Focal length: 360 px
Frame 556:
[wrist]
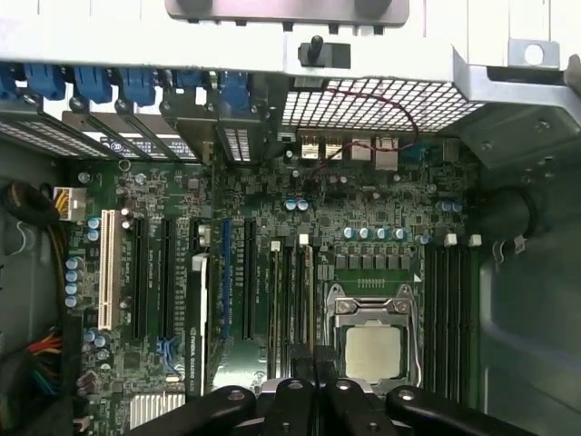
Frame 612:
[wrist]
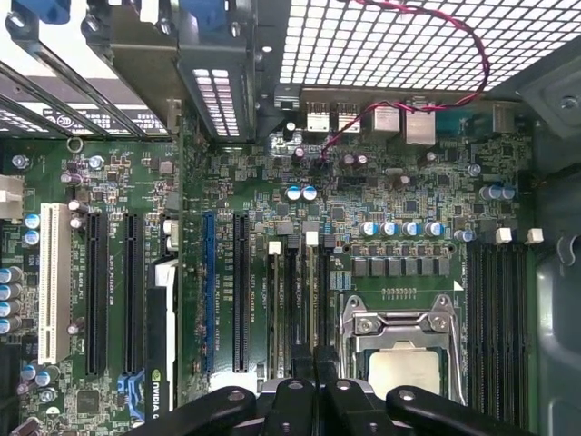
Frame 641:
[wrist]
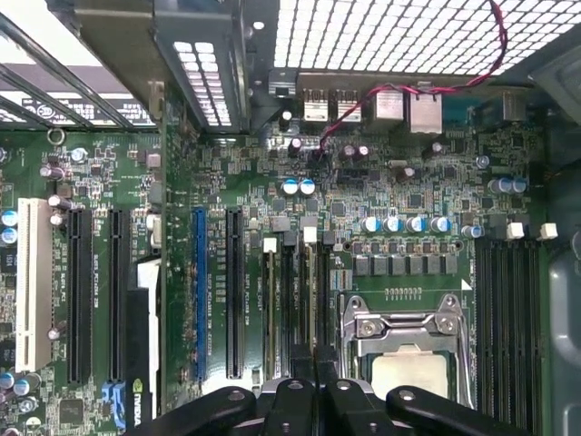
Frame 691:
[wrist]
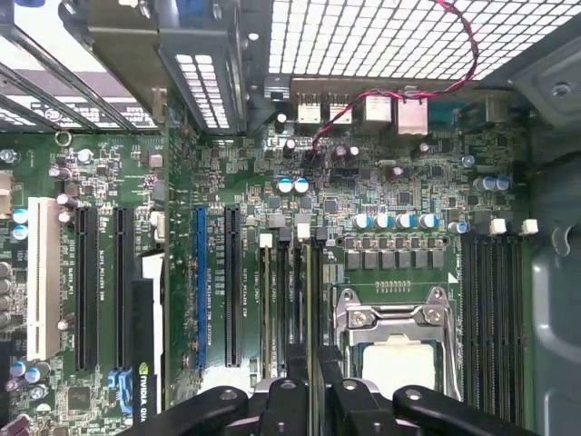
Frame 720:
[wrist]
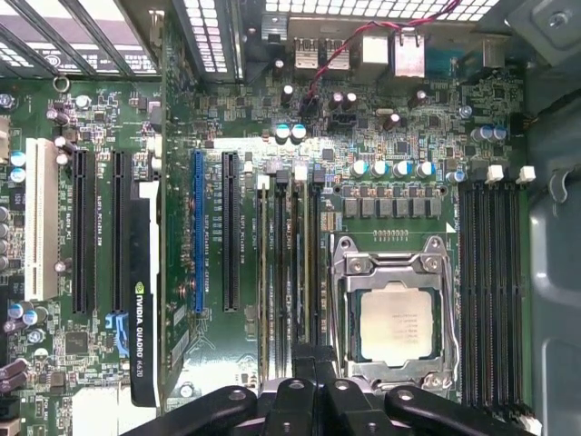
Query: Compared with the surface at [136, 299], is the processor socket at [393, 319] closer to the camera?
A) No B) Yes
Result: A
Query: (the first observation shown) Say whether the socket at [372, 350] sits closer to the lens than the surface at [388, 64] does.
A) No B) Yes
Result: A
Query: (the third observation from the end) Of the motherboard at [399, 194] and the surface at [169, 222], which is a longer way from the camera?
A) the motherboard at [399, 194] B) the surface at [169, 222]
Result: A
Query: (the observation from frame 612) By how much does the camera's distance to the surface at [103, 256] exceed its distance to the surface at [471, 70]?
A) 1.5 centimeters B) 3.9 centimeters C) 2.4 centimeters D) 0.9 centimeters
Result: B
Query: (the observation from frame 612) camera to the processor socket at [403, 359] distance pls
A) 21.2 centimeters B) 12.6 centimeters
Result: A
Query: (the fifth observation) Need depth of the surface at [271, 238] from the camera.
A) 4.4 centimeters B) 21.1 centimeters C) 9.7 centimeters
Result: B
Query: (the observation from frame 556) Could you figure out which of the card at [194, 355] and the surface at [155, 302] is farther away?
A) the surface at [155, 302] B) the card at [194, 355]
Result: A
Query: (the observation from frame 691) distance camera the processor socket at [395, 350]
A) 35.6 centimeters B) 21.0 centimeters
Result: B
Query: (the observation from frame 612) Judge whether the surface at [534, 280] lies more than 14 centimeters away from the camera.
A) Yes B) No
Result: A
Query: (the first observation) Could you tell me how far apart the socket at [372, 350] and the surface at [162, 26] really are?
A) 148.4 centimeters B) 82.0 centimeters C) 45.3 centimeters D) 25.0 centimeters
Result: D
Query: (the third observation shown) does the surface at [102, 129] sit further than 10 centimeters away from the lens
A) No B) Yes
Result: B
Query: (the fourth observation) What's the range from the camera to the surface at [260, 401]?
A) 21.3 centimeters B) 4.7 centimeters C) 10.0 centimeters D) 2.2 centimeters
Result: C
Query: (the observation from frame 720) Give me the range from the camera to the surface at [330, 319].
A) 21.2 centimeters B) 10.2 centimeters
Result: A
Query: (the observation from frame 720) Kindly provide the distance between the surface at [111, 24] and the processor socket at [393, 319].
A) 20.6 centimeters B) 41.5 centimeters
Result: A
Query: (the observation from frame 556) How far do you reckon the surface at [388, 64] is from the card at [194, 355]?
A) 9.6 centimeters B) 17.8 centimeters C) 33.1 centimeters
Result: B
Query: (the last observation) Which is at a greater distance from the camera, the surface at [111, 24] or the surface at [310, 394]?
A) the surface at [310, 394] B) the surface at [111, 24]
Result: B
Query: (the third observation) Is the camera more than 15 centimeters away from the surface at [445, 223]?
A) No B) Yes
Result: B
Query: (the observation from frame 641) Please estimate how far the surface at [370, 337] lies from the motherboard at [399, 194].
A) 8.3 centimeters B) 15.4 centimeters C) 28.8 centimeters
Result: A
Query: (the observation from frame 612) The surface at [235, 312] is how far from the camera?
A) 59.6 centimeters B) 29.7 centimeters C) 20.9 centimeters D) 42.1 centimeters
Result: C
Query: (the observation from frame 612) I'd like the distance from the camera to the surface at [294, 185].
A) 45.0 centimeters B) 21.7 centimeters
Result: B
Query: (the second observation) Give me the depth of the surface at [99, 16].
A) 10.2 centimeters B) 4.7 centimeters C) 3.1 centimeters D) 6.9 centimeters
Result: A
